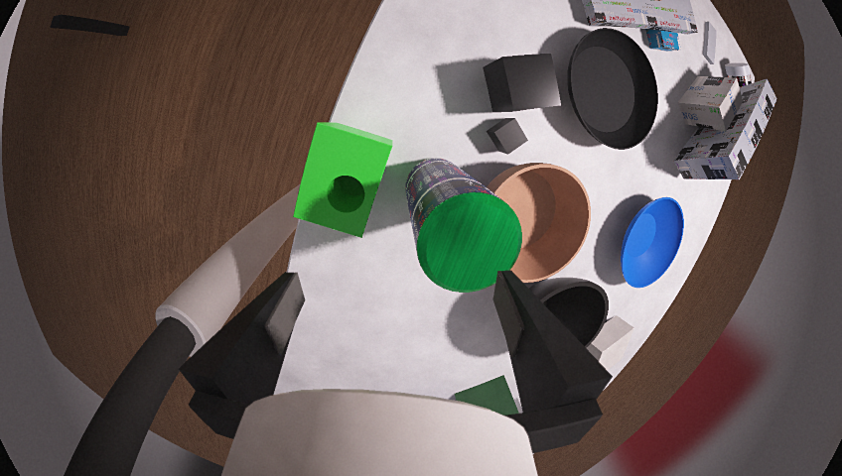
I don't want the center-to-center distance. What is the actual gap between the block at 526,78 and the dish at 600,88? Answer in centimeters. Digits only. 2.6
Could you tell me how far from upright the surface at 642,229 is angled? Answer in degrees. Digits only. 90
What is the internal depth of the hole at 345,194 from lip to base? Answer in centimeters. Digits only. 4.7
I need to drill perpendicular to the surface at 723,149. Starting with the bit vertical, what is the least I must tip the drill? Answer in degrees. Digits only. 71
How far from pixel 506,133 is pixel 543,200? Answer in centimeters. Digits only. 8.4
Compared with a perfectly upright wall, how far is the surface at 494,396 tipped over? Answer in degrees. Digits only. 22
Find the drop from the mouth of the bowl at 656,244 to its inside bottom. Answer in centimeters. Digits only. 2.9
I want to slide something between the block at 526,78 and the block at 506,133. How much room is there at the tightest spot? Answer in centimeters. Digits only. 0.7
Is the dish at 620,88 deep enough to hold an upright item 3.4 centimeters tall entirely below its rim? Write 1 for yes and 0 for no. 0
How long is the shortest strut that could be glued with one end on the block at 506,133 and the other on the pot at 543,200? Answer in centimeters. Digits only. 1.1
